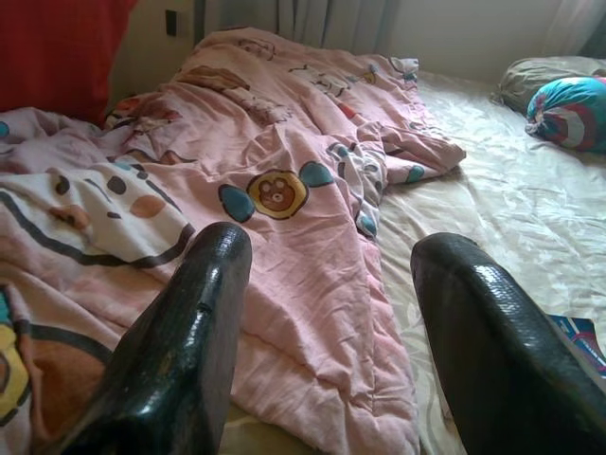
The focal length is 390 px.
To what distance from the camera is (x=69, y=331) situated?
27.5 cm

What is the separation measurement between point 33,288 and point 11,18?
1.143 ft

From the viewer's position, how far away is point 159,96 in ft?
2.54

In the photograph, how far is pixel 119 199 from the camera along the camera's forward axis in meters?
0.37

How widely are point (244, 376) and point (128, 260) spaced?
0.465 feet

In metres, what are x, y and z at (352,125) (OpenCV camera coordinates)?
(0.105, -0.223, 0.845)

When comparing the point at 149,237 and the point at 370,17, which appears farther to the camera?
the point at 370,17

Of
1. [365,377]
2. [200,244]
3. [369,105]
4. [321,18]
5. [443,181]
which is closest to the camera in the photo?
[200,244]

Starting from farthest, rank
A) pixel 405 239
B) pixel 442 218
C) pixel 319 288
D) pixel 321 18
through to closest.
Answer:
pixel 321 18
pixel 442 218
pixel 405 239
pixel 319 288

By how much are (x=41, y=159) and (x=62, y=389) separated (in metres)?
0.29

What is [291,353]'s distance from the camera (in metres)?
0.34

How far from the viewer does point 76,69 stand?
0.58 meters

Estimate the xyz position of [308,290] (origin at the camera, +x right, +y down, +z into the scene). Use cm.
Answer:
(0.3, 6.8, 40.3)

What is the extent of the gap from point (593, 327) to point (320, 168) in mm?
392

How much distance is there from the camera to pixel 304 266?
0.42 m

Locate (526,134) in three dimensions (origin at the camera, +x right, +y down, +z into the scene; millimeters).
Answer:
(657, -272, 1119)

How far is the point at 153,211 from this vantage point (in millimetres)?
369

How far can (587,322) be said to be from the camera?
0.47 meters

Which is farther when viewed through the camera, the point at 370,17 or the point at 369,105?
the point at 370,17

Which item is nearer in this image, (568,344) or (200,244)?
(568,344)

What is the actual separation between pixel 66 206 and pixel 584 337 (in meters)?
0.58

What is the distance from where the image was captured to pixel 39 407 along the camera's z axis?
0.25m

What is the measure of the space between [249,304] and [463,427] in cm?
28.5
